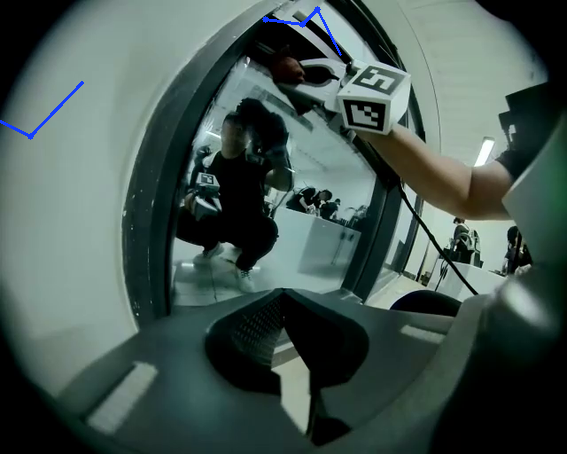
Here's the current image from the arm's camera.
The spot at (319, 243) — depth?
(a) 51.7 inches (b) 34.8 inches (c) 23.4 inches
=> a
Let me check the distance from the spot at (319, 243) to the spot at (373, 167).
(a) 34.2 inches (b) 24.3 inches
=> a
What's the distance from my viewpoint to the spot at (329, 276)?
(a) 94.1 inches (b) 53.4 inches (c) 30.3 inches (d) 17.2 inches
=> b
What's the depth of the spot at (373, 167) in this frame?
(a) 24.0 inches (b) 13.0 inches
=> a
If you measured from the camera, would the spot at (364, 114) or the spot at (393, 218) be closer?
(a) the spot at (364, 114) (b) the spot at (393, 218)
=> a
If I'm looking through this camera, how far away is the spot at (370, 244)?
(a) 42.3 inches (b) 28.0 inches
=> b
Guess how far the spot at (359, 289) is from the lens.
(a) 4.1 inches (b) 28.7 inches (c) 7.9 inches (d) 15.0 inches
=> b
